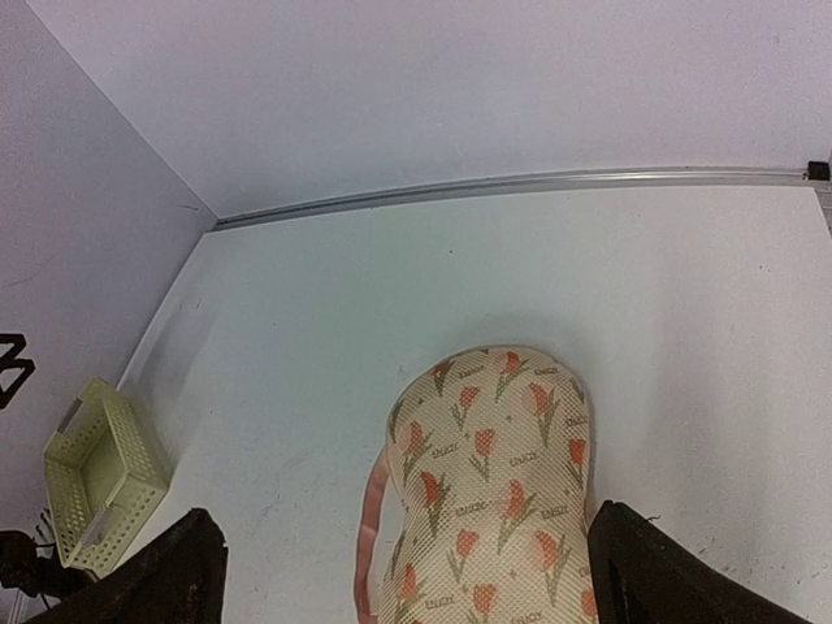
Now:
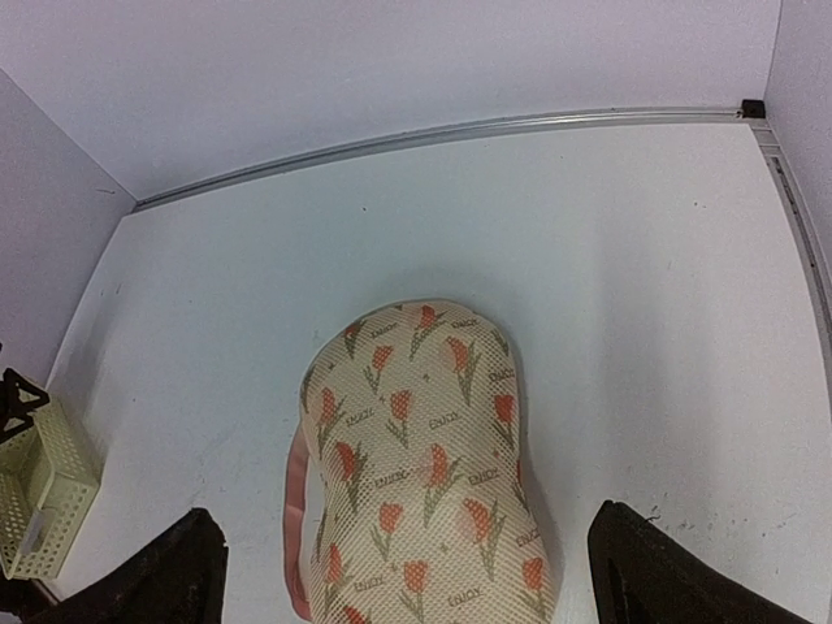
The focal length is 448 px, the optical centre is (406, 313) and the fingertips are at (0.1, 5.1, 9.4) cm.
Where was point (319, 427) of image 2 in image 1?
[405, 456]
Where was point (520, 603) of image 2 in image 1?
out of view
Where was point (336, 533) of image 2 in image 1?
[413, 554]
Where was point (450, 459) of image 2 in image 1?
[526, 494]
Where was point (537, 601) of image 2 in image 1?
out of view
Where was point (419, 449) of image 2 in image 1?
[498, 483]
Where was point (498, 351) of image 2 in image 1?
[575, 399]
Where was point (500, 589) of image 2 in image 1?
[560, 614]
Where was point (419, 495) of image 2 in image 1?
[495, 525]
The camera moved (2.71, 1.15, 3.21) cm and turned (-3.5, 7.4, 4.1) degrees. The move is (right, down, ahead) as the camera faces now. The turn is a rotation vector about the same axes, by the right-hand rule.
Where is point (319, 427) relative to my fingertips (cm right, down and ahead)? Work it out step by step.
Match in image 1: (405, 456)
Lens distortion: too large to triangulate
Depth ≈ 32.6 cm
Right of the camera ≈ -6.6 cm
Down from the camera ≈ 8.6 cm
From the fingertips = (right, down, depth) - fingertips = (-6.6, 8.6, 32.6) - (0.1, 5.1, 9.4) = (-6.7, 3.5, 23.2) cm
Between the fingers? no
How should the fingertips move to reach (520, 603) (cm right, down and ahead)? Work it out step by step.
Match in image 1: out of view, so can't triangulate
Depth ≈ 22.7 cm
Right of the camera ≈ 6.9 cm
Down from the camera ≈ 17.7 cm
From the fingertips = (right, down, depth) - fingertips = (6.9, 17.7, 22.7) - (0.1, 5.1, 9.4) = (6.8, 12.6, 13.3) cm
Between the fingers? no
